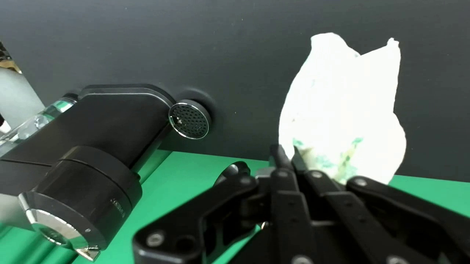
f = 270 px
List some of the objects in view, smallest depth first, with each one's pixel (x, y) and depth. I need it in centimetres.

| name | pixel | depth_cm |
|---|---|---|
| black coffee machine | [72, 182] | 37.2 |
| round black metal strainer | [188, 118] | 55.1 |
| clear plastic bottle | [17, 135] | 61.3 |

